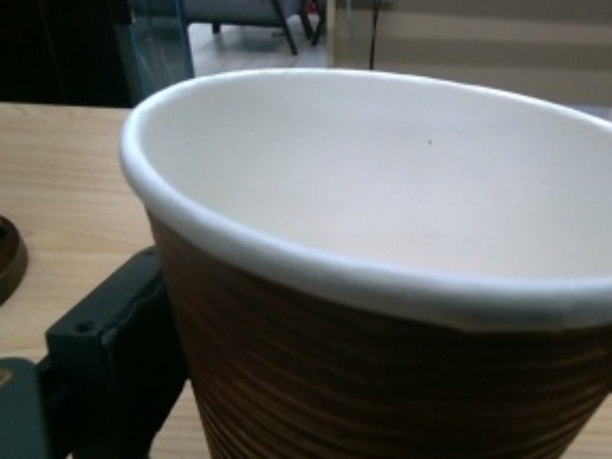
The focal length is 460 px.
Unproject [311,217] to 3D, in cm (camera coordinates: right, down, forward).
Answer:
(0.2, -0.3, 11.5)

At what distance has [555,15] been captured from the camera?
1289 mm

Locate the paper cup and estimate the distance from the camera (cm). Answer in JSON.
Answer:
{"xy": [432, 300], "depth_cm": 4.3}

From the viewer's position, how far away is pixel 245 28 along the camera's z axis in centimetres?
387.9

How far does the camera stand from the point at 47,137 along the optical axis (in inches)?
14.20

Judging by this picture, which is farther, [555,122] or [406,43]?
[406,43]

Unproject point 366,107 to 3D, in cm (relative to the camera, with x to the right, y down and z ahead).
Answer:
(1.5, -3.0, 11.4)

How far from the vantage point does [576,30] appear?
4.252ft

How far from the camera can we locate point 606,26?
1272mm

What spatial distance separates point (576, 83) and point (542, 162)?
5.145 ft

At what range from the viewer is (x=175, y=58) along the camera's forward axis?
193.7 centimetres

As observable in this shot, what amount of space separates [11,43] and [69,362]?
1.336 meters

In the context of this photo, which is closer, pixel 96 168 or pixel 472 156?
pixel 472 156

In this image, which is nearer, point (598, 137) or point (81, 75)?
point (598, 137)

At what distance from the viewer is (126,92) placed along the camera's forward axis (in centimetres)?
144.8

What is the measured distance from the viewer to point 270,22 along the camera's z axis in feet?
9.983

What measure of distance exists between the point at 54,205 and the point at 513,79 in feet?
4.770

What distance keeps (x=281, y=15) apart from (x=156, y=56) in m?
1.503
